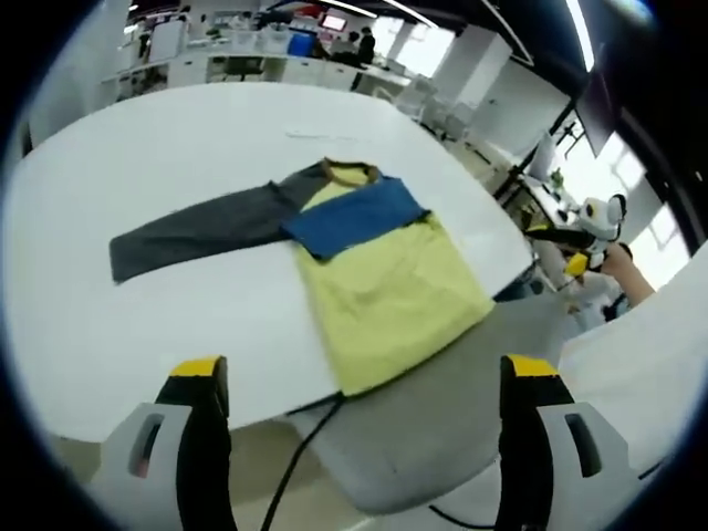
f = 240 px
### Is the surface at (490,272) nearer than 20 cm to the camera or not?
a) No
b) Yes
a)

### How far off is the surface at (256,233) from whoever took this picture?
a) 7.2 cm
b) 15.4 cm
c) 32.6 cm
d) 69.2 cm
c)

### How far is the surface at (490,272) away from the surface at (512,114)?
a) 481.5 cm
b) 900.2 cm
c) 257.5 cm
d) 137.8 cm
a)

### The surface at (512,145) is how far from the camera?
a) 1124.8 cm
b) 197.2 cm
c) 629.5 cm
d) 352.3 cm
d)

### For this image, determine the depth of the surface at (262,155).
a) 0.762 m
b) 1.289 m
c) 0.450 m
c)

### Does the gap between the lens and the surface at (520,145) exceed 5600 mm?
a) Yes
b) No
b)

